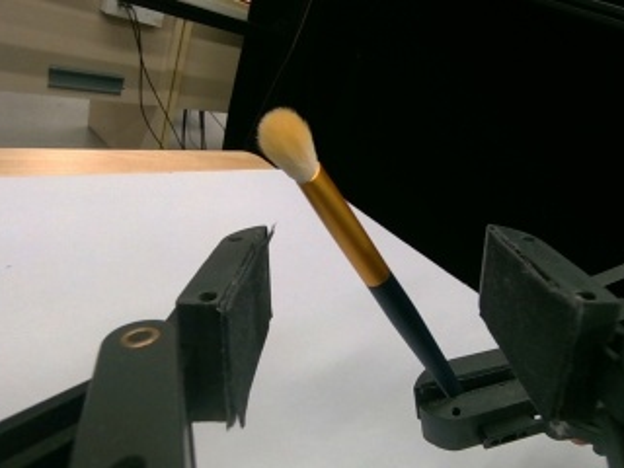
- Could you estimate how far the surface at <22, 184> is from the camera?
- 346 millimetres
- Report the depth difference of the surface at <291, 336> with respect to the surface at <219, 400>.
- 220 millimetres
- The surface at <240, 225> and the surface at <221, 116>: which one is nearer to the camera?
- the surface at <240, 225>
- Could you estimate how far the surface at <47, 88> is from the camera?
- 1273 millimetres
- please estimate depth for the surface at <480, 400>
- 143 millimetres
- Can you measure the surface at <22, 184> to the surface at <291, 336>?
- 247 millimetres
- Q: distance between the surface at <47, 88> and the surface at <221, 116>?
- 742 millimetres
- Distance between the surface at <480, 400> and the surface at <219, 400> please
- 106 millimetres
